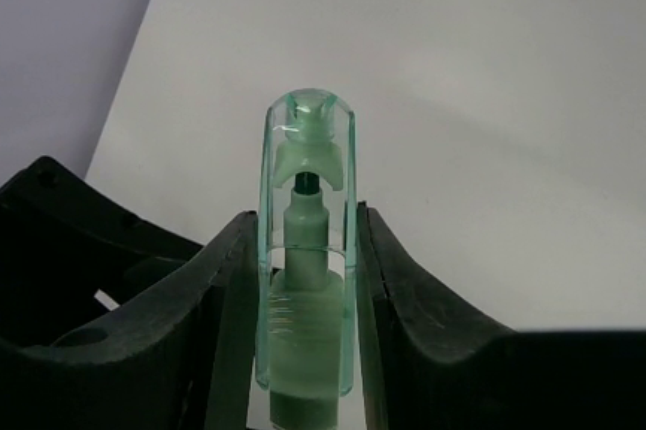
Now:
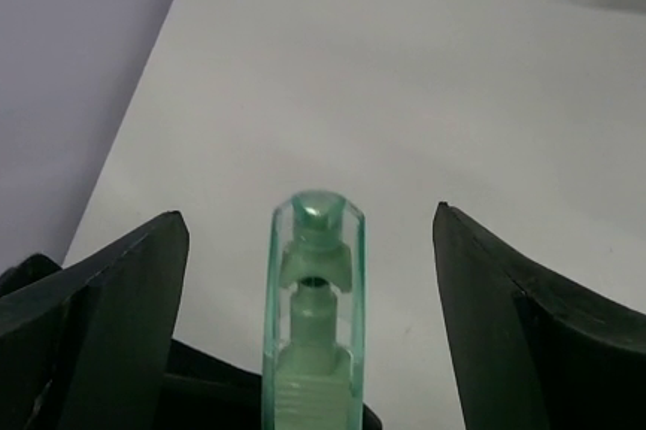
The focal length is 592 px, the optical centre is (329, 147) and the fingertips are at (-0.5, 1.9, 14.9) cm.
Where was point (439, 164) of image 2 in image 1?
[436, 111]
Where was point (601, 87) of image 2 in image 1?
[603, 23]
